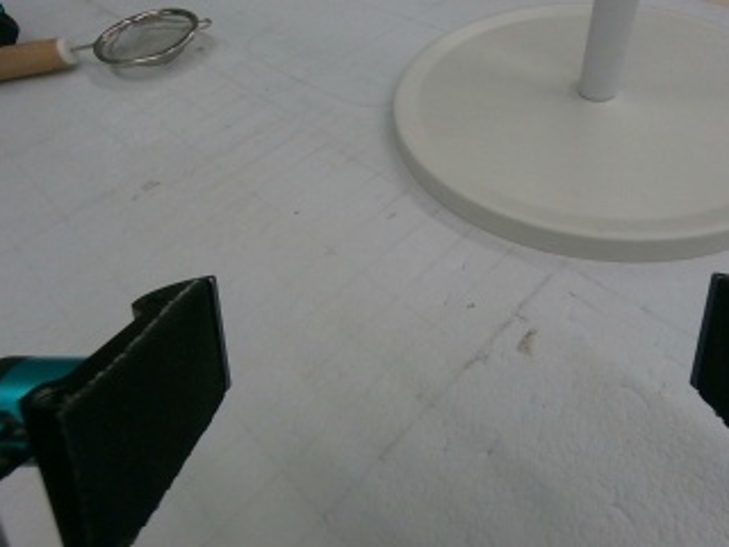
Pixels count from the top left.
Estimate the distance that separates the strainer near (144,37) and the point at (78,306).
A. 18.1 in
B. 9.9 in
B

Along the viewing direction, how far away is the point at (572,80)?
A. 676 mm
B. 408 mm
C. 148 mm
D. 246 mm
D

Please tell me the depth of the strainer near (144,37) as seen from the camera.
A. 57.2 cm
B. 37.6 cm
B

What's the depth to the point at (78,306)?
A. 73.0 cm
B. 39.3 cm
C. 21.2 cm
C

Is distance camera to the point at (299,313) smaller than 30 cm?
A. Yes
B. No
A

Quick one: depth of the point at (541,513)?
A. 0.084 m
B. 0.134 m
B

